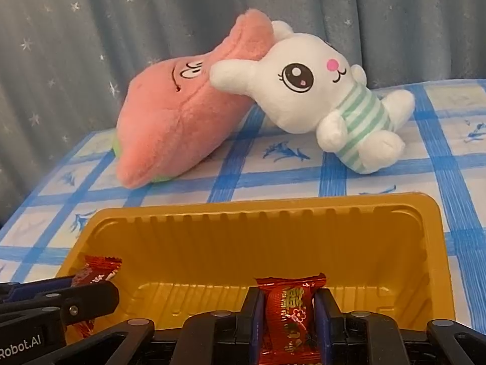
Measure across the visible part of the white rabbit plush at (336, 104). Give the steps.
True size ~ 15.1 cm
Endpoints: (260, 59), (404, 145)
Size in the image = sqrt((404 - 260)**2 + (145 - 59)**2) = 168 px
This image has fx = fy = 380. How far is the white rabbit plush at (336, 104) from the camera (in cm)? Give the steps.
Distance = focal length * true size / size in the image = 380 * 15.1 / 168 = 34.2 cm
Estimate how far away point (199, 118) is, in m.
0.38
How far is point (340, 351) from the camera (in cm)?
9.2
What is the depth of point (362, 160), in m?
0.34
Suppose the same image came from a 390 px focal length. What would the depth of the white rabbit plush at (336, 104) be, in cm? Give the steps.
Distance = focal length * true size / size in the image = 390 * 15.1 / 168 = 35.1 cm
